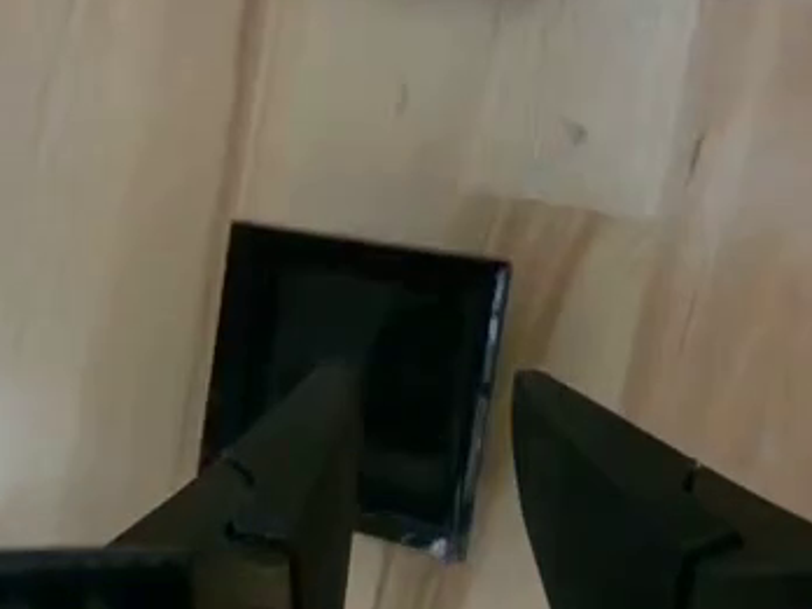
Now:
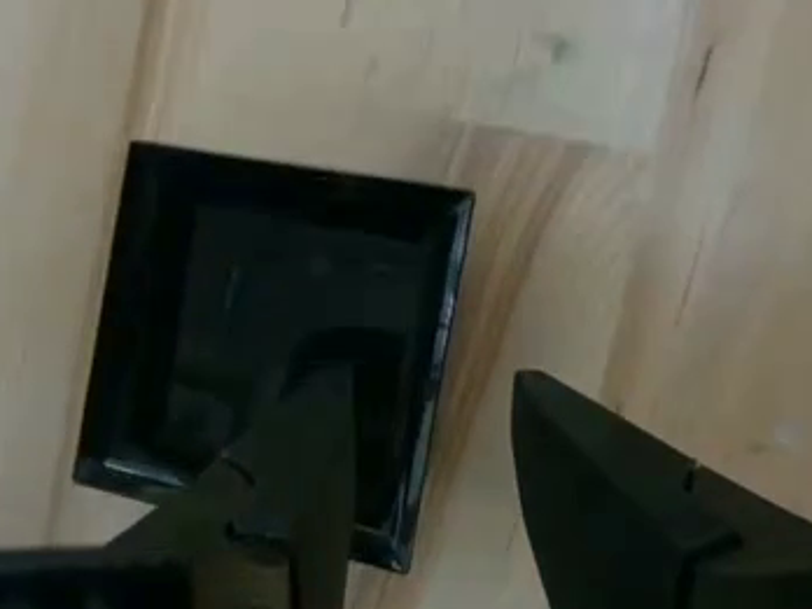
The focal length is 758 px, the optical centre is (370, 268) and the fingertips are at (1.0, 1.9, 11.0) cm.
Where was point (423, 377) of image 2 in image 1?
[473, 407]
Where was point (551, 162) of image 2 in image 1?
[573, 229]
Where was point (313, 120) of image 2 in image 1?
[376, 197]
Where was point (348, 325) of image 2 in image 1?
[411, 369]
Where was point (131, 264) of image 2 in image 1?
[233, 322]
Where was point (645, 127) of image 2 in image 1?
[648, 200]
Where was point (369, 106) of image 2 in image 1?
[421, 185]
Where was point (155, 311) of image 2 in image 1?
[254, 360]
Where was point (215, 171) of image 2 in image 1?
[299, 245]
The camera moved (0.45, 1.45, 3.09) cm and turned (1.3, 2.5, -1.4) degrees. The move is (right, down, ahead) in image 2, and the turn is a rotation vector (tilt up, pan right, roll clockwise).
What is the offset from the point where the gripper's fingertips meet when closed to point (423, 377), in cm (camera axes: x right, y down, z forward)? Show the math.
Same point in image 1: (473, 407)
Lens distortion: small
Without the rotation = (473, 407) rotated by (-1.3, -2.5, 1.4) degrees = (436, 426)
Shift in y = 426 - 377 = 49 px
Pixels from centre = 426 - 268 = 158 px
Depth = (focal length × move down - pixels from centre × move ahead) / shift = (758 × 1.45 - 158 × 3.09) / 49 = (1099.1 - 488.22) / 49 = 610.88 / 49 = 12.5 cm
Right of the camera = (x - centre x) × depth / focal length = (423 - 370) × 12.5 / 758 = 0.9 cm
Down from the camera = (y - centre y) × depth / focal length = (377 - 268) × 12.5 / 758 = 1.8 cm
From the fingertips = (right, down, depth) - fingertips = (0.9, 1.8, 12.5) - (1.0, 1.9, 11.0) = (-0.1, -0.1, 1.5) cm
If I closed now, would that point be between the fingertips? maybe
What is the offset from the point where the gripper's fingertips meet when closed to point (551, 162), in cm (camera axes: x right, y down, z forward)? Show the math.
Same point in image 1: (573, 229)
Lens distortion: small
Without the rotation = (573, 229) rotated by (-1.3, -2.5, 1.4) degrees = (538, 251)
Shift in y = 251 - 162 = 89 px
Pixels from centre = 251 - 268 = -17 px
Depth = (focal length × move down - pixels from centre × move ahead) / shift = (758 × 1.45 - (-17) × 3.09) / 89 = (1099.1 - (-52.53)) / 89 = 1151.63 / 89 = 12.9 cm
Right of the camera = (x - centre x) × depth / focal length = (551 - 370) × 12.9 / 758 = 3.1 cm
Down from the camera = (y - centre y) × depth / focal length = (162 - 268) × 12.9 / 758 = -1.8 cm
From the fingertips = (right, down, depth) - fingertips = (3.1, -1.8, 12.9) - (1.0, 1.9, 11.0) = (2.1, -3.7, 1.9) cm
If I closed now, would that point be between the fingertips? no
